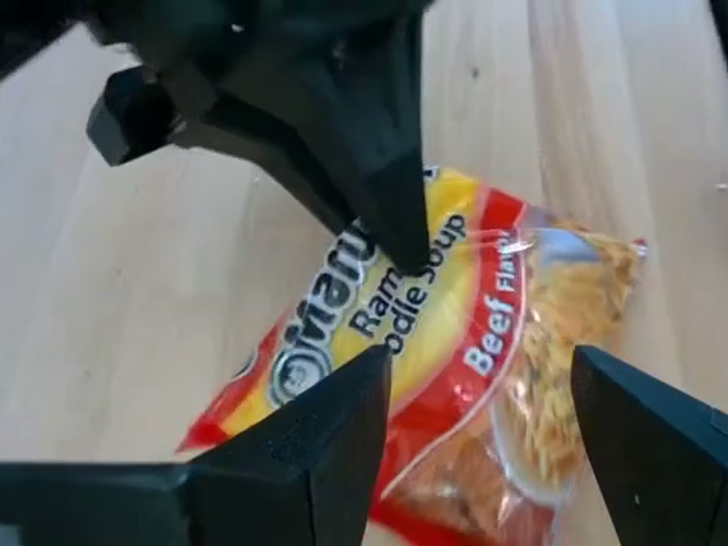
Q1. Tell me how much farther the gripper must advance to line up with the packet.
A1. It's 52 millimetres.

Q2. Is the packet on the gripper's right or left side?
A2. Right!

